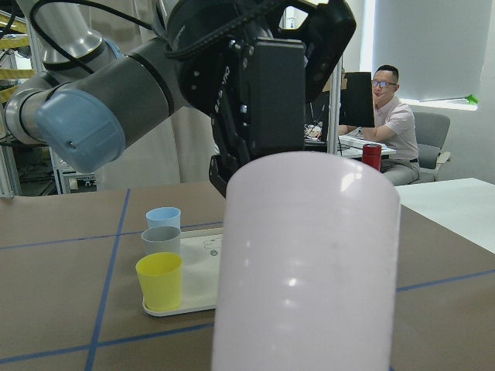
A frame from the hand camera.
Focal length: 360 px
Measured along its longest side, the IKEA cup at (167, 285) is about 9.7 centimeters.
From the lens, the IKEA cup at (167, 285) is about 58.3 centimeters away.
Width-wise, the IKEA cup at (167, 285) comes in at 6.9 centimeters.
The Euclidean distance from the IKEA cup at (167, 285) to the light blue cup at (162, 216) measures 27.4 centimeters.
